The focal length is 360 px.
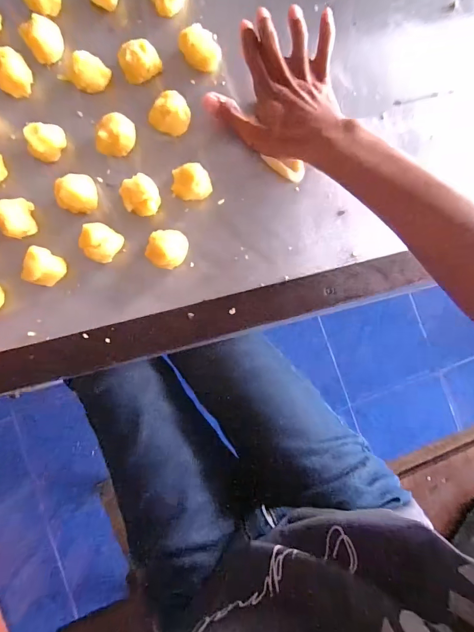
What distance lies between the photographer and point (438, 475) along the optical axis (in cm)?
60.3

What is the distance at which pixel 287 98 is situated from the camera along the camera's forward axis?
0.329 m

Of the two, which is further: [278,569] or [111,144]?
[111,144]

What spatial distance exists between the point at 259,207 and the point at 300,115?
0.087 meters

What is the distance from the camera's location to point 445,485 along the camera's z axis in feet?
1.958

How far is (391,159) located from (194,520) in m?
0.424

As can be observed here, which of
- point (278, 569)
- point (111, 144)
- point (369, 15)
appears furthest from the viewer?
point (369, 15)

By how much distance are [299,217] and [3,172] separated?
27.8cm

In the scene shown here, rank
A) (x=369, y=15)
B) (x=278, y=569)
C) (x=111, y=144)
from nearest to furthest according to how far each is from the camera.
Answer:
(x=278, y=569) → (x=111, y=144) → (x=369, y=15)

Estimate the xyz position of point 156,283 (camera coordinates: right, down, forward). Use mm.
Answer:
(-74, -30, 337)

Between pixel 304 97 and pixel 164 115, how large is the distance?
0.129 metres

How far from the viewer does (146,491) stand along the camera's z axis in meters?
0.432

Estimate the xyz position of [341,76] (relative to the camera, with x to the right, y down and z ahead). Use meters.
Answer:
(0.107, -0.244, 0.371)

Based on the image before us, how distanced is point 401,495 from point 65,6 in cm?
64.9

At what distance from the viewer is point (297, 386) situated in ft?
1.552

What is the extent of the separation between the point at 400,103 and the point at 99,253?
33.8cm

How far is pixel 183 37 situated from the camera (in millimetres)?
340

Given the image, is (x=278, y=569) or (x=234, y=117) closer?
(x=278, y=569)

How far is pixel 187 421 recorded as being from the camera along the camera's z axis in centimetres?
45.0

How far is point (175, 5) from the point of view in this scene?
0.357m

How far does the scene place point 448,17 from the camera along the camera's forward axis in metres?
0.388

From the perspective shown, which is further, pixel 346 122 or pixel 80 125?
pixel 80 125

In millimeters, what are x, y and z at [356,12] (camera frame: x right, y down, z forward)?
(125, -315, 378)
